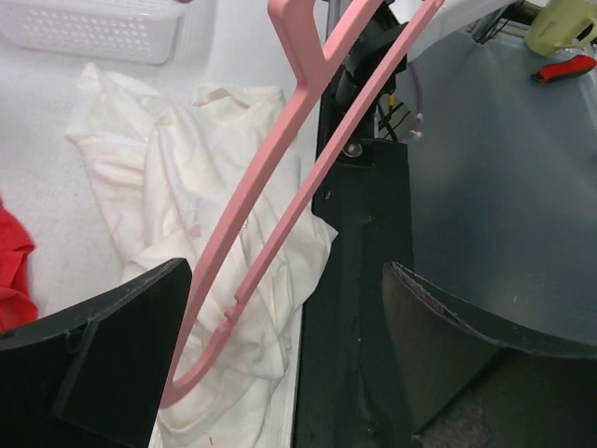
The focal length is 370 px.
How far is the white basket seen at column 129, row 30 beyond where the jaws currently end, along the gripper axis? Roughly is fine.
In the gripper's forward direction, the gap from the tips to the white basket seen at column 129, row 30 measures 38cm.
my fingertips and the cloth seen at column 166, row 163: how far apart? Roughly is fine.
The cloth seen at column 166, row 163 is located 27cm from the end effector's fingertips.
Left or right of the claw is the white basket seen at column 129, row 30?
Relative to the gripper, the white basket seen at column 129, row 30 is on the left.
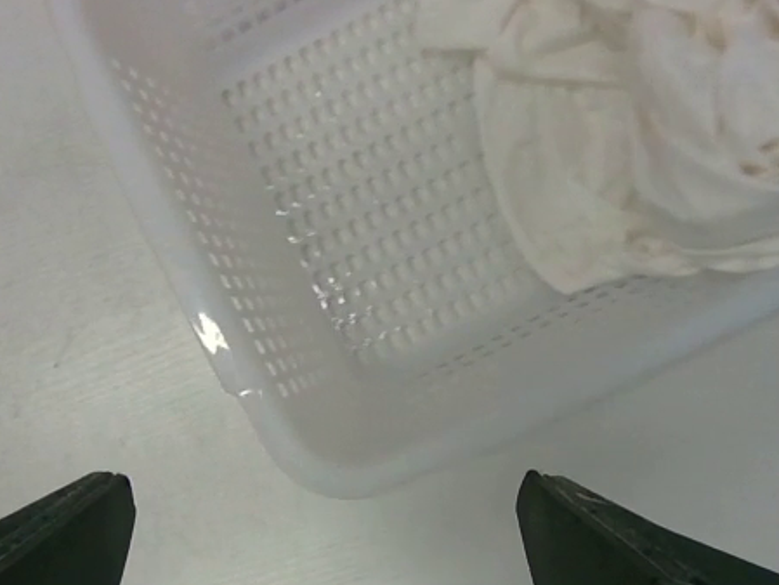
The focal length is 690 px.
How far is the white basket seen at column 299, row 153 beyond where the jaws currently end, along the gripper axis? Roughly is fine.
In the gripper's forward direction, the gap from the tips to the white basket seen at column 299, row 153 measures 26cm.
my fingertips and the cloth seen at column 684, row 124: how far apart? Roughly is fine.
The cloth seen at column 684, row 124 is located 20cm from the end effector's fingertips.
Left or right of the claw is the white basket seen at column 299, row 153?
Relative to the gripper, the white basket seen at column 299, row 153 is on the left.
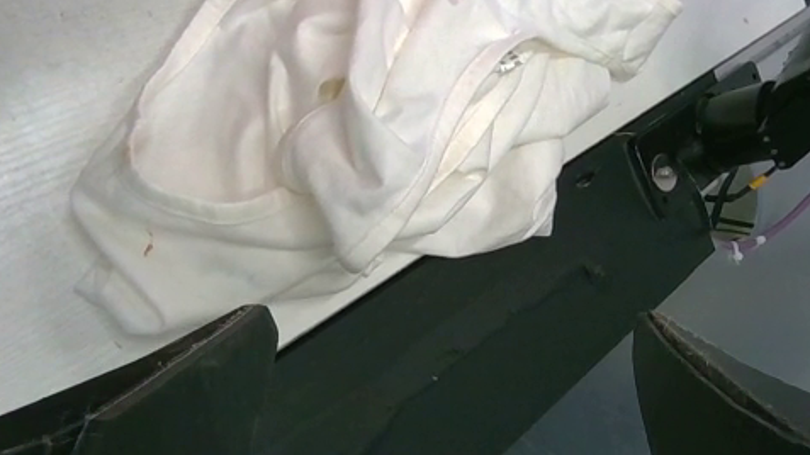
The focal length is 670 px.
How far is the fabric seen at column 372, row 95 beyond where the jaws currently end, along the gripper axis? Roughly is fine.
In the gripper's forward direction, the gap from the tips to the fabric seen at column 372, row 95 measures 14cm.
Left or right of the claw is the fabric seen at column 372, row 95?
Relative to the gripper, the fabric seen at column 372, row 95 is on the left.
